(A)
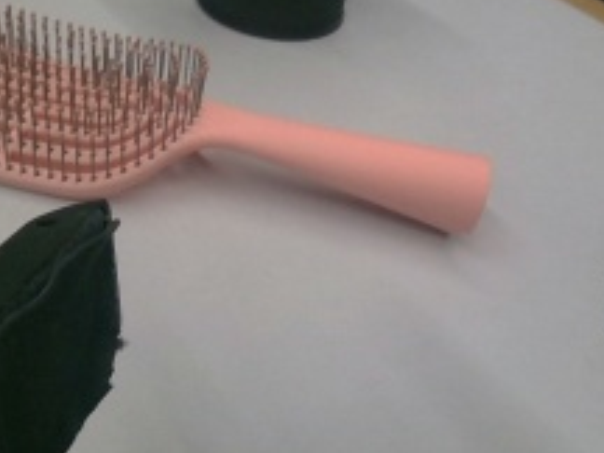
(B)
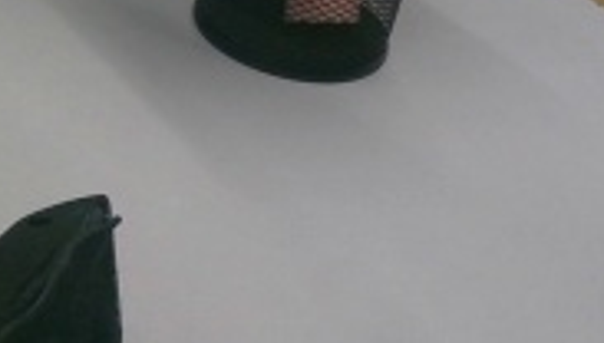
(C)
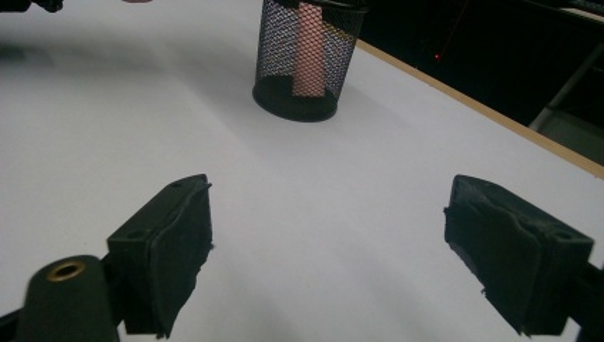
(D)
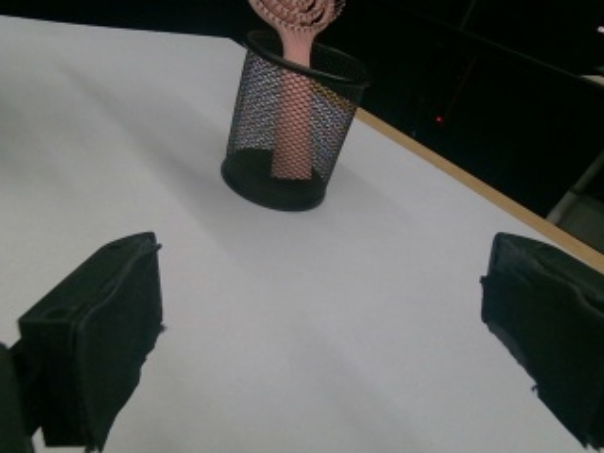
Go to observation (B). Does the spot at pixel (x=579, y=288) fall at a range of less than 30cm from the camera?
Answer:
Yes
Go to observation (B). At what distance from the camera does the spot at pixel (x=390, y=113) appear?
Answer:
Roughly 27.4cm
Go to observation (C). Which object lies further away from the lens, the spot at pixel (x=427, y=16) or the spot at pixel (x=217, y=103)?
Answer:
The spot at pixel (x=427, y=16)
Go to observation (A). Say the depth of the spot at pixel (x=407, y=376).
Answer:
Roughly 18.0cm
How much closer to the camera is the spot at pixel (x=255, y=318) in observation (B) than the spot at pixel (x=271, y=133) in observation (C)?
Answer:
6.9cm
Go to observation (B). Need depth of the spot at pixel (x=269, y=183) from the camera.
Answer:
Roughly 22.6cm
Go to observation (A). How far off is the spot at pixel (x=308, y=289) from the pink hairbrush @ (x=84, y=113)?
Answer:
Roughly 10.2cm
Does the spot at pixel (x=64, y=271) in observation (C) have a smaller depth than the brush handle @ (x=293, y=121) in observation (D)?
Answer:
Yes
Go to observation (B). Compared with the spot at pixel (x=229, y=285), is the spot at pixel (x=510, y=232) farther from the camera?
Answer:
Yes
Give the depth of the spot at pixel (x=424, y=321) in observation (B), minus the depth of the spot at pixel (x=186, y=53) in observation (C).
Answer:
-14.5cm
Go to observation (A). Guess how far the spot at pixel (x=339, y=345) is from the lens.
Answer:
Roughly 18.3cm
